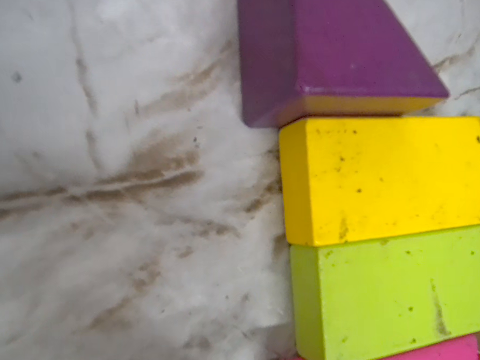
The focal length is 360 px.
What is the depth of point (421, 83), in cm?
7.9
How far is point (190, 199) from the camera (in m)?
0.093
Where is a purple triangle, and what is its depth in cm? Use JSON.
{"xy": [325, 41], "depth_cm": 7.1}
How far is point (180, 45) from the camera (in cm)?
9.1
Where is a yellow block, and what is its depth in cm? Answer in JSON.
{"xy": [375, 178], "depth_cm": 9.4}
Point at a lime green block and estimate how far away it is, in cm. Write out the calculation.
Location: (386, 295)
Edge pixels: (387, 239), (399, 352)
Size in the image = √((399 - 387)² + (352 - 239)²) = 114 px
True size ≈ 2.9 cm
Depth = focal length · true size / size in the image = 360 · 2.9 / 114 = 9.2 cm
